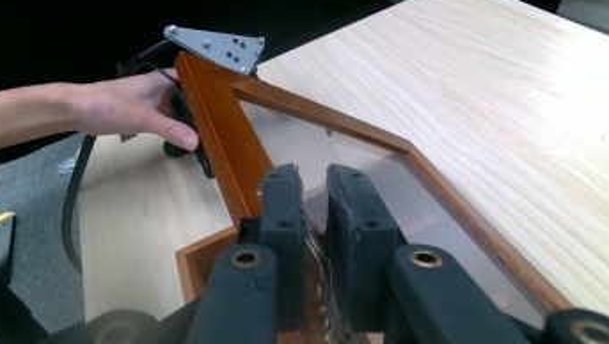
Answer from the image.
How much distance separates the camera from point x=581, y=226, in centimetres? 30.8 cm.
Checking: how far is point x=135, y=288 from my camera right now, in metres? 0.334 m.
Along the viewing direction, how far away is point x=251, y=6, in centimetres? 81.7 cm.
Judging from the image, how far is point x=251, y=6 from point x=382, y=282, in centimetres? 83.8 cm.
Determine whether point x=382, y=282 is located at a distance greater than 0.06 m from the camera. Yes.
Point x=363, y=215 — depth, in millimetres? 82 mm.
